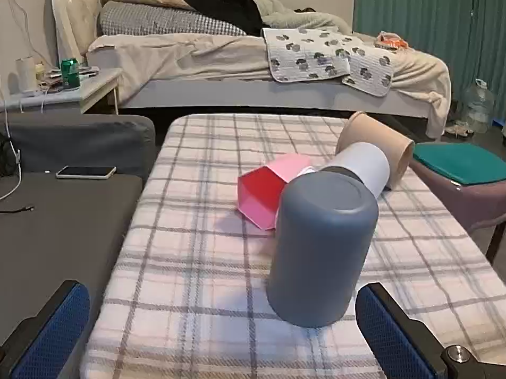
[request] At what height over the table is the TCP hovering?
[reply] 4.3 inches
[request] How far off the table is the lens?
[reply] 8.1 inches
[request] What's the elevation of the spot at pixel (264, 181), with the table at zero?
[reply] 2.0 inches
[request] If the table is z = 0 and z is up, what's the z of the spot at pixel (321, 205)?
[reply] 3.9 inches
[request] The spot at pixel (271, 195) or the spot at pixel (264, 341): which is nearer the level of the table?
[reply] the spot at pixel (264, 341)
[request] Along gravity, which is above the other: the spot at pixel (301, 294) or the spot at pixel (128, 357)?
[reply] the spot at pixel (301, 294)
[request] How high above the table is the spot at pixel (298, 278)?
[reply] 1.8 inches
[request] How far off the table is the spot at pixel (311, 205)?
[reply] 3.9 inches
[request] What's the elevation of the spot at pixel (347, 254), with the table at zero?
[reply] 2.8 inches
